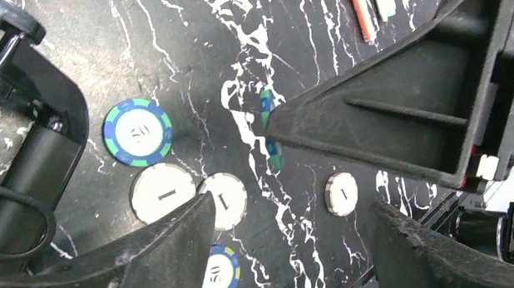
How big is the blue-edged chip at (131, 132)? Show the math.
True size ~ 3.9 cm
Edge pixels: (103, 132), (172, 132)
Size in the image = 172 - 103 = 69 px
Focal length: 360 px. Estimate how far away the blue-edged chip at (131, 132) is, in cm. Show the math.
Distance from the camera = focal length * true size / size in the image = 360 * 3.9 / 69 = 20.3 cm
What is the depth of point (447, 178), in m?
0.13
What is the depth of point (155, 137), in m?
0.22
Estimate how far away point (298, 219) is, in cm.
30.0
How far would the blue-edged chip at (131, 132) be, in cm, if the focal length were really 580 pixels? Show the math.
Distance from the camera = focal length * true size / size in the image = 580 * 3.9 / 69 = 32.8 cm
